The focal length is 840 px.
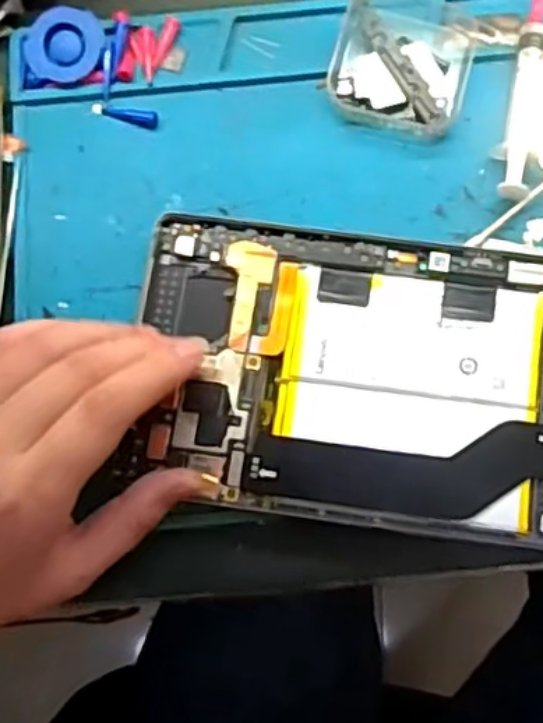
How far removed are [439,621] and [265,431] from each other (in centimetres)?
80.0

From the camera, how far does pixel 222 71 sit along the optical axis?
41.6cm

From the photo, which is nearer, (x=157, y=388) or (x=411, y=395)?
(x=157, y=388)

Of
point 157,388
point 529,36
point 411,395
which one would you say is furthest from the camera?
point 529,36

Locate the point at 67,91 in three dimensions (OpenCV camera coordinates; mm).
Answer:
(-96, -128, 414)

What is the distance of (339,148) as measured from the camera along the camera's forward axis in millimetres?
399

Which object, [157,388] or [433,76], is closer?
[157,388]

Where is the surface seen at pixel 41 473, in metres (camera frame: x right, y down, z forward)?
(-0.080, 0.040, 0.299)

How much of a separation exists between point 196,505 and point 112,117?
7.50 inches

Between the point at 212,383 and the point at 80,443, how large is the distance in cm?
7.7

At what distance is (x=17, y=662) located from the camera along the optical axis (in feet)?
3.68

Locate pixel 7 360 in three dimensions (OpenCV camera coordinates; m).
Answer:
(-0.099, 0.000, 0.325)

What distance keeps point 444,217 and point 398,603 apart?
0.84 metres

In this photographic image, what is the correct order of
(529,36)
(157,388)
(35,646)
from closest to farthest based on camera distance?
(157,388)
(529,36)
(35,646)

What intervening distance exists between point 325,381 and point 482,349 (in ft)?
0.23

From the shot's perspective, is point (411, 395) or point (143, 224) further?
point (143, 224)

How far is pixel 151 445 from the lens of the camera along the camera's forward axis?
0.36 metres

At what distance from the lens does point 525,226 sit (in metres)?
0.38

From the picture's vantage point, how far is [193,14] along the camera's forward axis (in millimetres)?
423

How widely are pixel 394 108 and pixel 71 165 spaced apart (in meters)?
0.15

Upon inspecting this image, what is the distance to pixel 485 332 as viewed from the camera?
14.25 inches

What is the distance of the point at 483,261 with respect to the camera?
0.37m

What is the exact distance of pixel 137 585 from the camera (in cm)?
36.0
